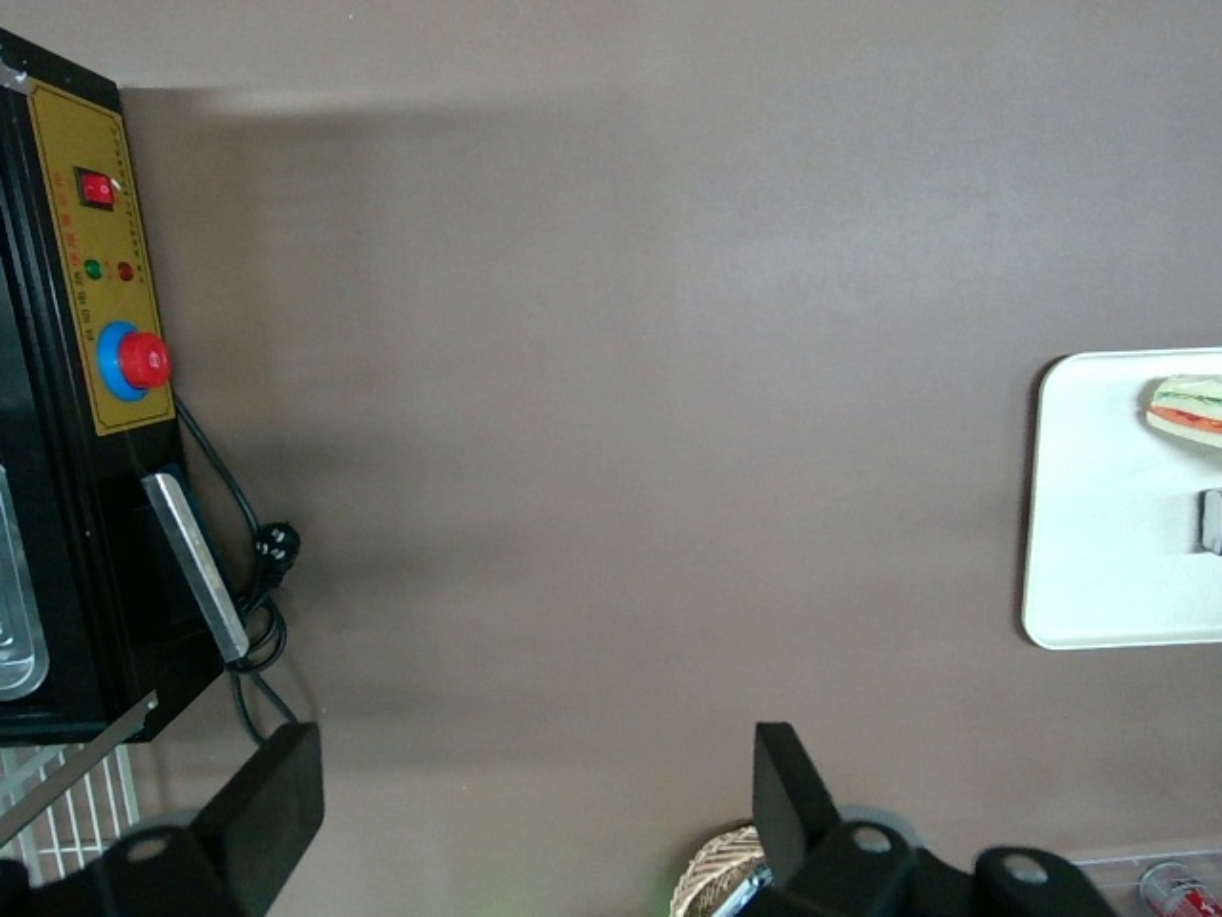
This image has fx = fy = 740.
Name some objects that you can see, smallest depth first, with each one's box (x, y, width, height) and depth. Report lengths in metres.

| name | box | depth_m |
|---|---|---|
| black toaster oven | [0, 31, 223, 714] | 0.475 |
| white wire rack | [0, 695, 157, 191] | 0.629 |
| white tray | [1023, 348, 199, 302] | 0.634 |
| wicker basket | [670, 825, 96, 92] | 0.651 |

